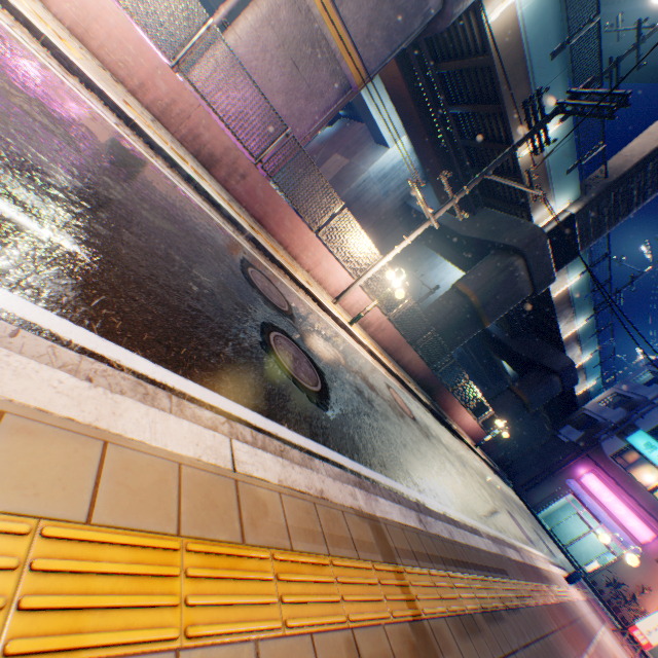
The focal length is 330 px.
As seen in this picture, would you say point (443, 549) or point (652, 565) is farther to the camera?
point (652, 565)

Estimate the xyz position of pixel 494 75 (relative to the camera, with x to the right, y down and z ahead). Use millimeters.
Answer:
(5795, -8901, 11555)

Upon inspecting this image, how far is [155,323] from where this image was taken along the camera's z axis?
2.53 metres

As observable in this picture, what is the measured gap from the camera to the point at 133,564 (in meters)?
1.09

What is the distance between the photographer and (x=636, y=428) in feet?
79.1

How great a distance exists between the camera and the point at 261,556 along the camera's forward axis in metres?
1.54

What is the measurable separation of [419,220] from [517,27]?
484 inches

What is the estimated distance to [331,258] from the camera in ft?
35.6

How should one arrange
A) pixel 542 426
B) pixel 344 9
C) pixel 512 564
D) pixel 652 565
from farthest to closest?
pixel 542 426 > pixel 652 565 > pixel 344 9 > pixel 512 564

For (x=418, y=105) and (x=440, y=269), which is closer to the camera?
(x=418, y=105)

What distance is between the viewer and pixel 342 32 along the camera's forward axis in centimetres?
880

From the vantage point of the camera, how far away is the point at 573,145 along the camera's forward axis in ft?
46.4

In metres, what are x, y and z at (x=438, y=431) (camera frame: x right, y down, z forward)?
(4.16, 3.89, 12.50)

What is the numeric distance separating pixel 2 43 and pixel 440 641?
737cm

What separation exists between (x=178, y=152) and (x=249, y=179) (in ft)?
6.70

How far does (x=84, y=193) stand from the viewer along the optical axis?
301cm

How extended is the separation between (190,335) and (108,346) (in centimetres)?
85

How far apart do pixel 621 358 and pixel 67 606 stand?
45.8 m

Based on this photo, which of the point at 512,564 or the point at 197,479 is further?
the point at 512,564

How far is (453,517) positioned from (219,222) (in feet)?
23.1

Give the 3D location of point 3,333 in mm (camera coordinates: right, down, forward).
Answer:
(-1483, 21, 1499)

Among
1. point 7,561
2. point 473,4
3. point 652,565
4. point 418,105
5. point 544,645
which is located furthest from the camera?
point 652,565

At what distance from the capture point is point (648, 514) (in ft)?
70.9
